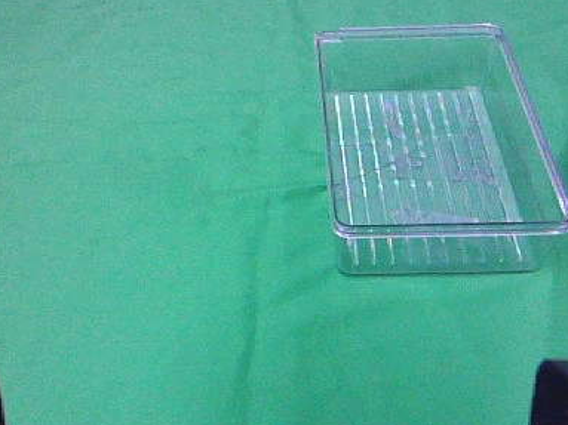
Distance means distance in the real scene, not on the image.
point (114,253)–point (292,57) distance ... 230 mm
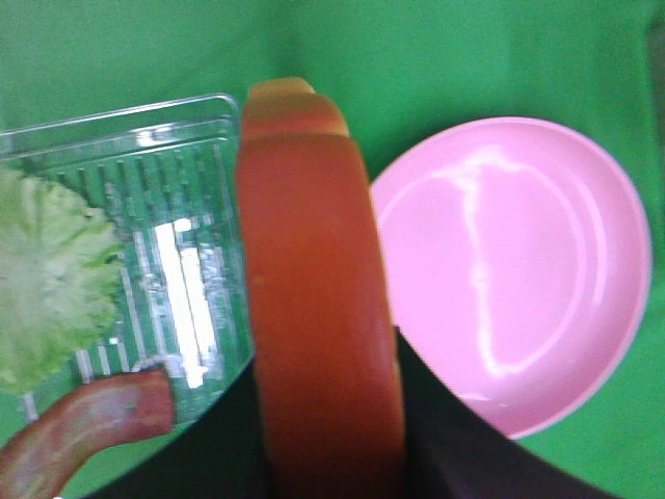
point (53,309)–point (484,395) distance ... 276 mm
